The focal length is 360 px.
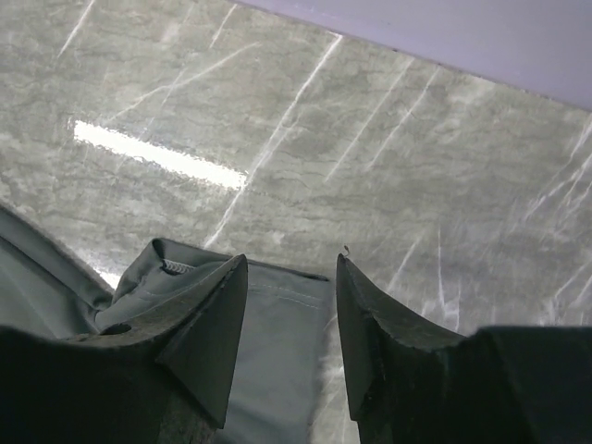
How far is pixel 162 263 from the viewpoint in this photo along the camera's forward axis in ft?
0.774

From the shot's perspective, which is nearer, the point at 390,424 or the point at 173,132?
the point at 390,424

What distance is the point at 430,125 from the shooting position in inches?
8.74

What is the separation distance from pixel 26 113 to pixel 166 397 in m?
0.257

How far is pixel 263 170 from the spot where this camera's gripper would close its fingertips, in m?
0.098

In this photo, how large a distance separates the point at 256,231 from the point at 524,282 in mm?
171

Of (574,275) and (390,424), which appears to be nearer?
(390,424)

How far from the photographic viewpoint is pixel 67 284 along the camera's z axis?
0.243 m

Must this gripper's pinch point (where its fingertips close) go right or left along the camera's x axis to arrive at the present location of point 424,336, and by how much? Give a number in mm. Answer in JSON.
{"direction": "right", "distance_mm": 29}

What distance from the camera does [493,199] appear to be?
22.3cm

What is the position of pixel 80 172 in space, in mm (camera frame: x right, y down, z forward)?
(-147, -32, 239)

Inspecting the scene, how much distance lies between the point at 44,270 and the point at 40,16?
0.167m

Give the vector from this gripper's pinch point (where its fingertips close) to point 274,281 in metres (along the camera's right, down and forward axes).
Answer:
(-0.013, 0.021, 0.087)

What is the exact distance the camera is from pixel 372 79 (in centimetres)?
22.2

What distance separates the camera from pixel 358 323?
87 mm

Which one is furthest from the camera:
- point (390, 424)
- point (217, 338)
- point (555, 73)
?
point (555, 73)

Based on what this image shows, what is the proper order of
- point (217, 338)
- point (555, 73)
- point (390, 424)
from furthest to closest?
point (555, 73)
point (217, 338)
point (390, 424)

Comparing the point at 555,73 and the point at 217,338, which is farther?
the point at 555,73

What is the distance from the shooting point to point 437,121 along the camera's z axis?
22.2cm

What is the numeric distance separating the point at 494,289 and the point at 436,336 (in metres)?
0.186

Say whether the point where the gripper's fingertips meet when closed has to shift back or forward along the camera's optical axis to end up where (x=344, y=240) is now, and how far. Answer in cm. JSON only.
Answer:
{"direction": "forward", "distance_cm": 8.2}

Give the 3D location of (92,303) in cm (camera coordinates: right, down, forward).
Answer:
(-13.8, 5.5, 23.7)

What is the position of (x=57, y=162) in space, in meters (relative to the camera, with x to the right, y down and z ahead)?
(-0.163, -0.039, 0.240)

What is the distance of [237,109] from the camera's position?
0.229 meters

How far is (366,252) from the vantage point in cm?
23.1

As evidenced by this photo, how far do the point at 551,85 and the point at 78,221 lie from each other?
0.310 metres

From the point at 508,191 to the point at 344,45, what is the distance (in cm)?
13.4
